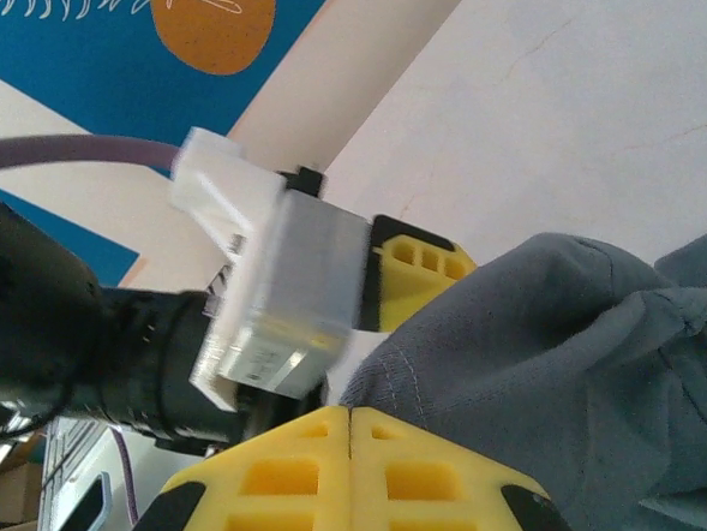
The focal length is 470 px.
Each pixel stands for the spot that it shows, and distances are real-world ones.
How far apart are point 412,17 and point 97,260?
1.908 ft

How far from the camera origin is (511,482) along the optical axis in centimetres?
6.5

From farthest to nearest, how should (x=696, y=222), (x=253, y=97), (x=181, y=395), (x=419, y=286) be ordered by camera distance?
(x=253, y=97) > (x=696, y=222) > (x=419, y=286) > (x=181, y=395)

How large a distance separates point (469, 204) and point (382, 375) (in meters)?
0.382

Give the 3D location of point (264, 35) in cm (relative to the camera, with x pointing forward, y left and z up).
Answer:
(62.0, 11.8, 30.6)

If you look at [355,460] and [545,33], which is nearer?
[355,460]

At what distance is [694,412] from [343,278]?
0.200m

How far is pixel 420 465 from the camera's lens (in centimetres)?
7.2

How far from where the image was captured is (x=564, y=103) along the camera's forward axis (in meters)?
0.452

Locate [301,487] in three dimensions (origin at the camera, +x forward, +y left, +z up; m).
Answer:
(0.073, 0.008, -0.034)

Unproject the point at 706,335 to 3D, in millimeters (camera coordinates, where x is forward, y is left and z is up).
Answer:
(227, -169, -34)

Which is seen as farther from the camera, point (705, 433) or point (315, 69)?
point (315, 69)

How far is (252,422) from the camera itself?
16.5cm

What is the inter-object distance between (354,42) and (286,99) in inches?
5.05

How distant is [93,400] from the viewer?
17.7cm

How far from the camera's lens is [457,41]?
611 millimetres

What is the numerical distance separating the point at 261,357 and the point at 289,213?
0.042m

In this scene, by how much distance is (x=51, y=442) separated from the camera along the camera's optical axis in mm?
946

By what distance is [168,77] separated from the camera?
594mm

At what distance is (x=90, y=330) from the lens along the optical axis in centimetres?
17.2

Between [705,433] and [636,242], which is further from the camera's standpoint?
[636,242]

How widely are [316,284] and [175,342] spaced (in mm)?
83

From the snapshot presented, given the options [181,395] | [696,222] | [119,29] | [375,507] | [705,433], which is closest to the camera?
[375,507]
